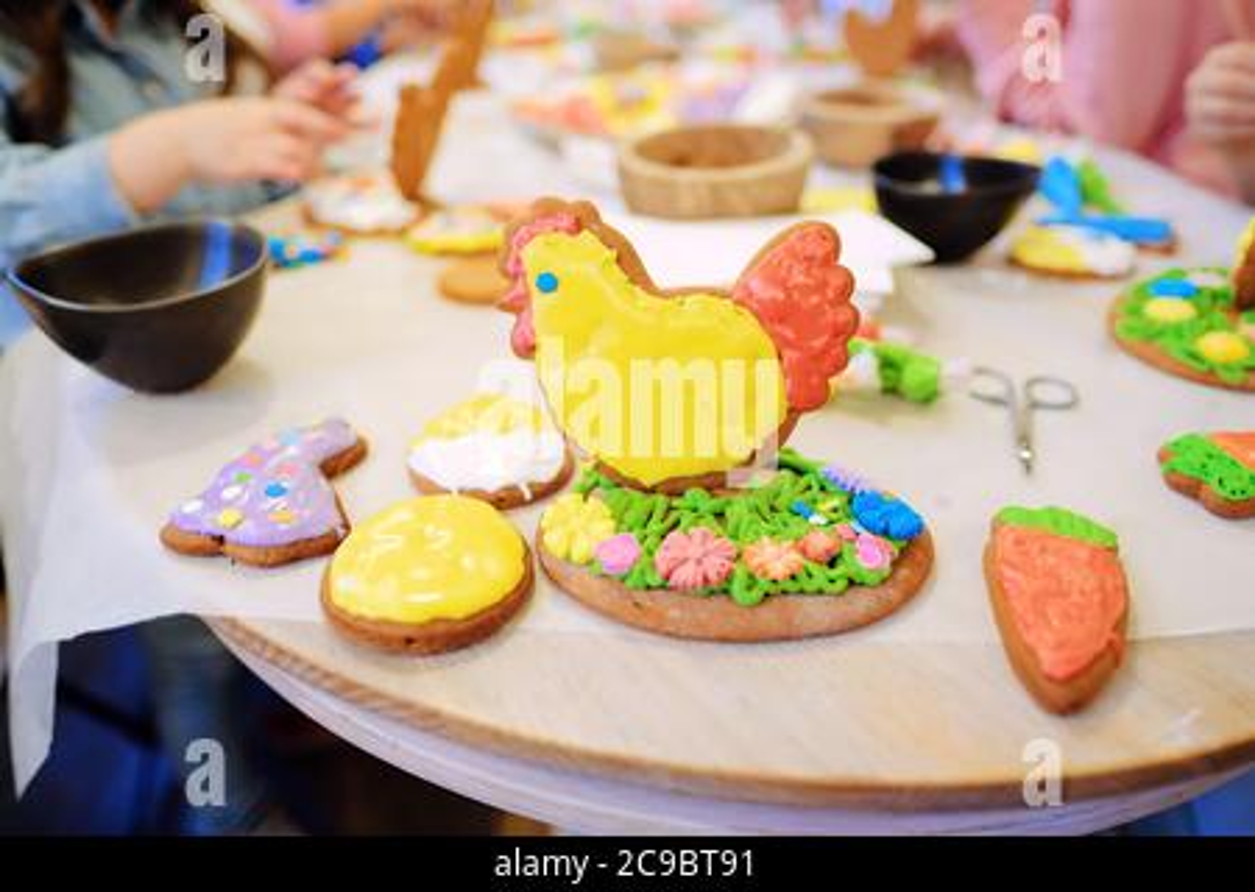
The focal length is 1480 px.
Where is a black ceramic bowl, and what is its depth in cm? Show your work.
Pixel: (149, 299)
Edge pixels: (26, 308), (260, 291)
Apparent span = √((260 − 26)² + (308 − 291)²) = 235 px
True span ≈ 9.4 cm
Depth = focal length × true span / apparent span = 1480 × 9.4 / 235 = 59.2 cm
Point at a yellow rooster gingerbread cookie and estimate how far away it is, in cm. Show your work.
Pixel: (673, 347)
Edge pixels: (503, 305), (840, 369)
Apparent span = √((840 − 503)² + (369 − 305)²) = 343 px
True span ≈ 10.9 cm
Depth = focal length × true span / apparent span = 1480 × 10.9 / 343 = 47.0 cm
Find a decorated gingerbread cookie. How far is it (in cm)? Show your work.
Pixel: (740, 556)
Edge pixels: (539, 553), (930, 556)
Apparent span = √((930 − 539)² + (556 − 553)²) = 391 px
True span ≈ 12.4 cm
Depth = focal length × true span / apparent span = 1480 × 12.4 / 391 = 46.9 cm
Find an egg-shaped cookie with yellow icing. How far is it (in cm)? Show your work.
Pixel: (428, 575)
Edge pixels: (322, 597), (531, 556)
Apparent span = √((531 − 322)² + (597 − 556)²) = 213 px
True span ≈ 6.7 cm
Depth = focal length × true span / apparent span = 1480 × 6.7 / 213 = 46.6 cm
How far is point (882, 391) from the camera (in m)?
0.591
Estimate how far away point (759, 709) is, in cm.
43.3
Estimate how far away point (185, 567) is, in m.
0.494
